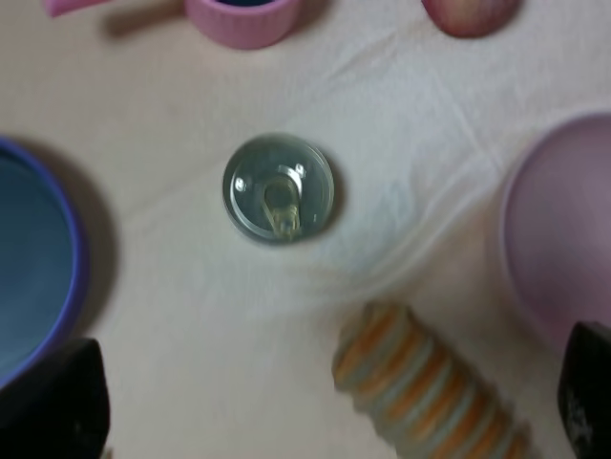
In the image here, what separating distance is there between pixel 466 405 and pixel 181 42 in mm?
277

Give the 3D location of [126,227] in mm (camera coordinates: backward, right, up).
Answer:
(-348, -110, 3)

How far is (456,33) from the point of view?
0.376 meters

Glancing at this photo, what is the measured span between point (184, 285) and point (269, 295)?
50 mm

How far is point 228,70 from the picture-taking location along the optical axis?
374 millimetres

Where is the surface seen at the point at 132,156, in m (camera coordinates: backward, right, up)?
(-0.358, -0.109, 0.046)

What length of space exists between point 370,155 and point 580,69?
0.153 m

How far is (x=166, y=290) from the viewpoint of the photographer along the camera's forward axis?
342mm

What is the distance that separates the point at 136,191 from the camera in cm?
35.3

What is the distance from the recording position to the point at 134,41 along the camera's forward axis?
37.3 cm

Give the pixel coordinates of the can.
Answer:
(278, 187)

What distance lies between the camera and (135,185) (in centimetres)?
35.4

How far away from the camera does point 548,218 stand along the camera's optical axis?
1.152 ft

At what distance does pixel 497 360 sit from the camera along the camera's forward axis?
1.136ft

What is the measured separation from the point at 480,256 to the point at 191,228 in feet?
0.581
